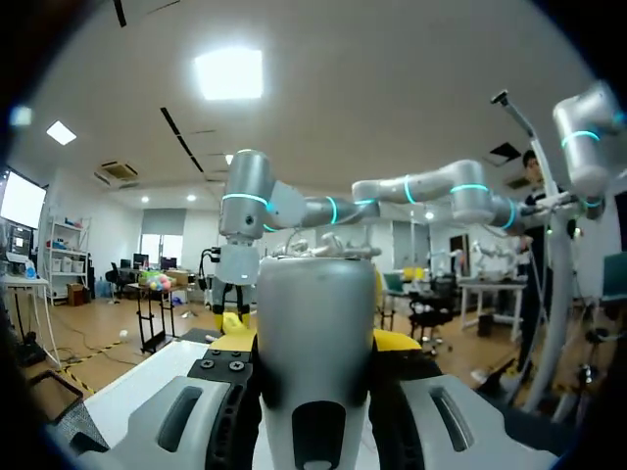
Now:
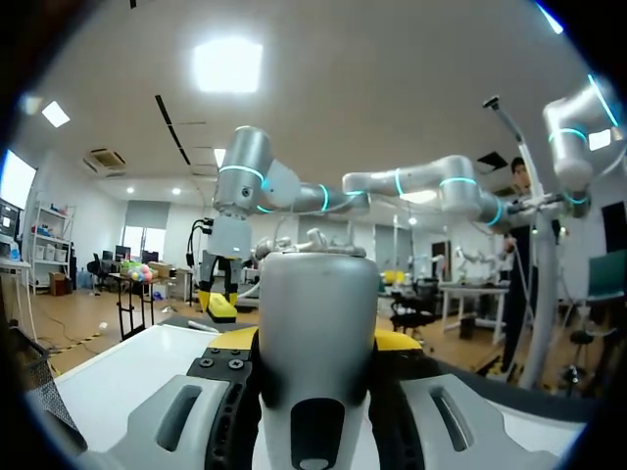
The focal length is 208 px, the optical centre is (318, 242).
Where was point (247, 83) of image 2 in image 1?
[251, 90]
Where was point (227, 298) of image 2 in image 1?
[240, 318]
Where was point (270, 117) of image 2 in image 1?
[276, 122]
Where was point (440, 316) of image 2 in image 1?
[458, 313]
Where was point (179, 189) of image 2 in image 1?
[194, 195]
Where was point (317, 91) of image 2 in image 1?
[324, 92]
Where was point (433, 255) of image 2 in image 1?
[451, 249]
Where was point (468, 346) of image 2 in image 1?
[487, 343]
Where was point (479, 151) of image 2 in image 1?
[491, 144]
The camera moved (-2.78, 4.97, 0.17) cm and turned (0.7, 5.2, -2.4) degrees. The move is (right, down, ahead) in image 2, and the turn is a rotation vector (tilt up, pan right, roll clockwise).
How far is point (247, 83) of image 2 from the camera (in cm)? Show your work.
Same point in image 1: (251, 90)
Lens distortion: too large to triangulate
Estimated depth: about 144.1 cm
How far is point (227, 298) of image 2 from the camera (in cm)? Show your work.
Same point in image 1: (240, 318)
Lens distortion: too large to triangulate
Estimated depth: about 41.0 cm
